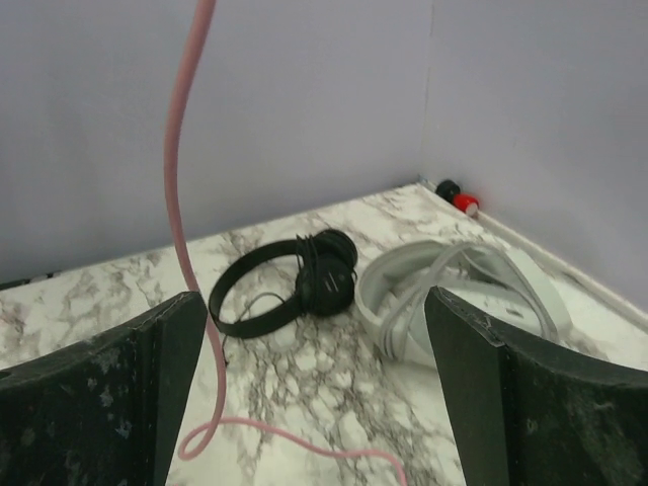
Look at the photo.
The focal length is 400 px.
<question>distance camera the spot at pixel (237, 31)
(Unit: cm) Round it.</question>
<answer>55 cm</answer>
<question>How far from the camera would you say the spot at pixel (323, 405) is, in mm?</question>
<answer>371 mm</answer>
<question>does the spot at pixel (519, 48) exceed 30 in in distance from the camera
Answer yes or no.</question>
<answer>No</answer>
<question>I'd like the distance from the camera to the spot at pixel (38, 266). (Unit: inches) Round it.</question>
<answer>23 in</answer>
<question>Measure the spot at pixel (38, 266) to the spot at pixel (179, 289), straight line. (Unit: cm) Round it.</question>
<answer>26 cm</answer>
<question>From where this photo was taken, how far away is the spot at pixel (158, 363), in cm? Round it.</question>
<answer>11 cm</answer>
